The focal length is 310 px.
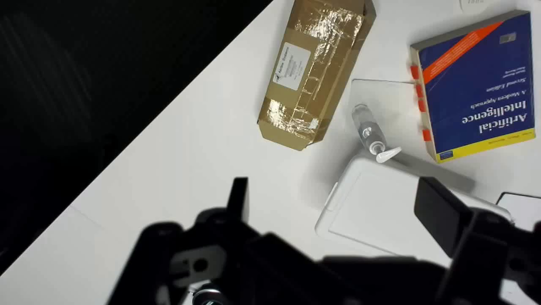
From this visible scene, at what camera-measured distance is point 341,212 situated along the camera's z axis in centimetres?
62.2

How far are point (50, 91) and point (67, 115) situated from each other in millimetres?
135

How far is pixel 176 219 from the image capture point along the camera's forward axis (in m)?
0.841

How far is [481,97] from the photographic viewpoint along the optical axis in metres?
0.580

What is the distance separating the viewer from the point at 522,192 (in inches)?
27.60

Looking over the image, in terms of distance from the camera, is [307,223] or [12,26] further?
[12,26]

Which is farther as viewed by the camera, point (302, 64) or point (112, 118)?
point (112, 118)

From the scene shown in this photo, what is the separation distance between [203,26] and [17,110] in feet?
3.631

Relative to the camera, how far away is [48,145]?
5.550 ft

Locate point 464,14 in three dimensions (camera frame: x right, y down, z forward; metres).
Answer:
(0.341, -0.247, 0.553)

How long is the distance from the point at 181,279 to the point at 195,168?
2.182 feet

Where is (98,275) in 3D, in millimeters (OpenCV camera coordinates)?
(-548, 386, 977)

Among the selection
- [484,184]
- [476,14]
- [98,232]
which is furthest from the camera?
[98,232]

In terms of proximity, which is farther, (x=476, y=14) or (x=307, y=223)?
(x=307, y=223)

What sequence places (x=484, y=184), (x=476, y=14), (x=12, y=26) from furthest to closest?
1. (x=12, y=26)
2. (x=484, y=184)
3. (x=476, y=14)

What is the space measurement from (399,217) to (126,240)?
74.1 centimetres

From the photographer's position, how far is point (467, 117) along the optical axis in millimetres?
598

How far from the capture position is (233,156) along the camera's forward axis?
0.733m

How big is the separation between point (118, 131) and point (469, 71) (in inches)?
61.41

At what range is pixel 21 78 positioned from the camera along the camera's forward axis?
4.999 ft

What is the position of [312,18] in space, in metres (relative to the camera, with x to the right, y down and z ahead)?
(0.068, -0.230, 0.533)

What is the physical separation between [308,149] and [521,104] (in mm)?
411

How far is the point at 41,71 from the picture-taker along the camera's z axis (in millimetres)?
1497
